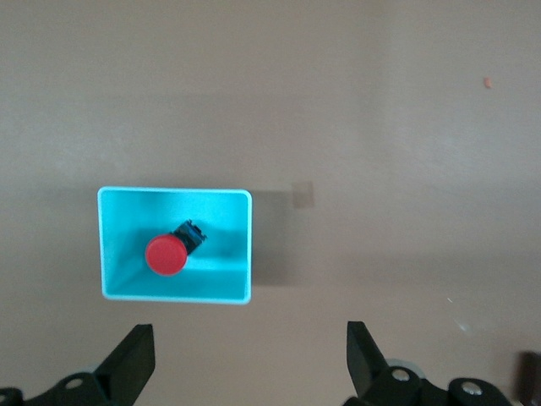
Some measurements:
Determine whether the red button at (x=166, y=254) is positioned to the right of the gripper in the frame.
Nope.
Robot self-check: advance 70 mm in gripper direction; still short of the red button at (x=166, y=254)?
Yep.
